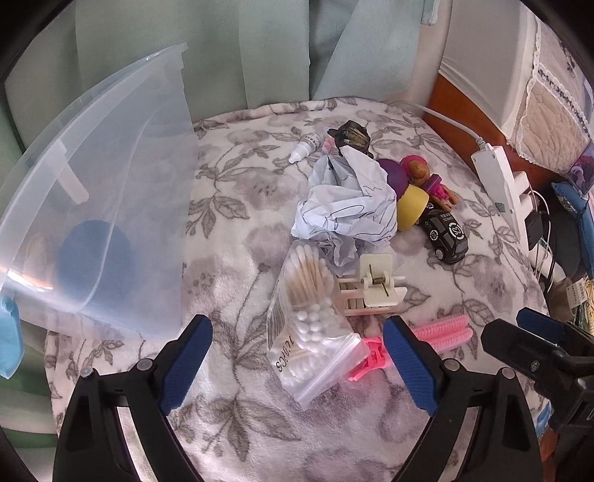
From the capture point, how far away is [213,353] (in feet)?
0.512

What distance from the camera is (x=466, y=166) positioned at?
0.265 metres

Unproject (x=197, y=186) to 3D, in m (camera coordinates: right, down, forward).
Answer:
(-0.117, -0.081, 0.247)

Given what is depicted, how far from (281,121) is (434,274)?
0.982 ft

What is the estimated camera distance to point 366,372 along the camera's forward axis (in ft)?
0.434

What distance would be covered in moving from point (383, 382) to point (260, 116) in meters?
0.383

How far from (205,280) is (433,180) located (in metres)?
0.242

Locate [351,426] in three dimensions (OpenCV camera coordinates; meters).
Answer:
(0.040, 0.124, 0.125)

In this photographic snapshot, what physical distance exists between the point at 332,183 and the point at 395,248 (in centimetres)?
9.5

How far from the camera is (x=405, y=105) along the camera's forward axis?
1.081ft

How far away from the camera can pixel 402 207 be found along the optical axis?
17.5cm

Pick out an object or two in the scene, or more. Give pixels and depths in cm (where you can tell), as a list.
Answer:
- crumpled paper (349, 208): 11.8 cm
- pink hair rollers (442, 332): 13.7 cm
- clear container (111, 193)

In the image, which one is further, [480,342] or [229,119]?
[229,119]

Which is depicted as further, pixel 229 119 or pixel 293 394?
pixel 229 119

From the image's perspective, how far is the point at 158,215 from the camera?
15.3 centimetres

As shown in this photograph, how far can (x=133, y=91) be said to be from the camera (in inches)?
3.24

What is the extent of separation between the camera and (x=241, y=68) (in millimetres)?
244

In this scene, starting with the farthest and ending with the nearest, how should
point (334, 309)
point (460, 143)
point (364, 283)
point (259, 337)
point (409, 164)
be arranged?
point (460, 143), point (409, 164), point (259, 337), point (364, 283), point (334, 309)
